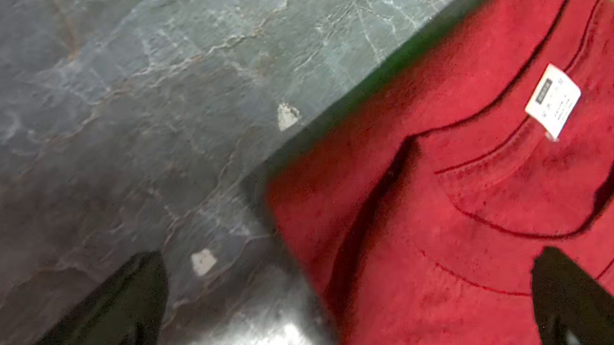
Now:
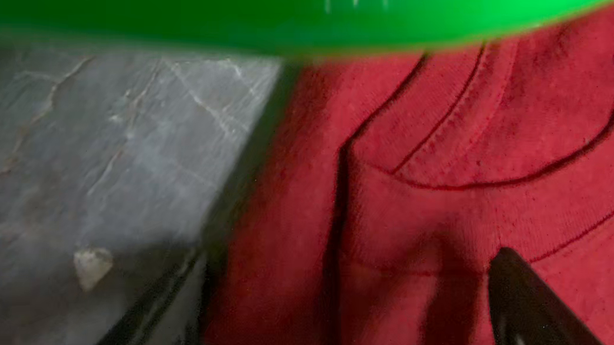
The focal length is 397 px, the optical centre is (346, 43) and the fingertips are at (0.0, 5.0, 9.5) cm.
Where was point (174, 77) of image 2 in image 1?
[357, 17]
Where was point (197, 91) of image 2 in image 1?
[368, 32]
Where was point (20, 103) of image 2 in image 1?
out of view
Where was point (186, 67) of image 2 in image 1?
[365, 14]
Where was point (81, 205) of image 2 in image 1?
[289, 75]
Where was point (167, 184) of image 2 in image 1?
[339, 83]
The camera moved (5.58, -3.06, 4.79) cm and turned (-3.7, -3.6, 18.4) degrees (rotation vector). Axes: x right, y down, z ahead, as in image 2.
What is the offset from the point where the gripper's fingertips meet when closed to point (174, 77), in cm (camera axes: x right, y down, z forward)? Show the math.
Same point in image 1: (357, 17)
Lens distortion: small
Corrected for the turn = (357, 17) rotated by (3.7, 3.6, -18.4) degrees = (369, -15)
Shift in x = 369 - 174 = 195 px
Pixels from centre = 369 - 346 = 23 px
Depth = (focal length × move right - pixels from centre × move ahead) / shift = (397 × 5.58 - 23 × 4.79) / 195 = (2215.26 - 110.17) / 195 = 2105.09 / 195 = 10.8 cm
Right of the camera = (x - centre x) × depth / focal length = (174 - 346) × 10.8 / 397 = -4.7 cm
Down from the camera = (y - centre y) × depth / focal length = (77 - 43) × 10.8 / 397 = 0.9 cm
Offset = (right, down, depth) - fingertips = (-4.7, 0.9, 10.8) - (0.0, 5.0, 9.5) = (-4.7, -4.1, 1.3) cm
Is that point where the fingertips would close? no
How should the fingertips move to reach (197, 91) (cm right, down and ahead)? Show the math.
Same point in image 1: (368, 32)
Lens distortion: small
Corrected for the turn = (368, 32) rotated by (3.7, 3.6, -18.4) degrees = (384, -4)
Shift in x = 384 - 197 = 187 px
Pixels from centre = 384 - 346 = 38 px
Depth = (focal length × move right - pixels from centre × move ahead) / shift = (397 × 5.58 - 38 × 4.79) / 187 = (2215.26 - 182.02) / 187 = 2033.24 / 187 = 10.9 cm
Right of the camera = (x - centre x) × depth / focal length = (197 - 346) × 10.9 / 397 = -4.1 cm
Down from the camera = (y - centre y) × depth / focal length = (91 - 43) × 10.9 / 397 = 1.3 cm
Offset = (right, down, depth) - fingertips = (-4.1, 1.3, 10.9) - (0.0, 5.0, 9.5) = (-4.1, -3.7, 1.4) cm
Is that point where the fingertips would close? no
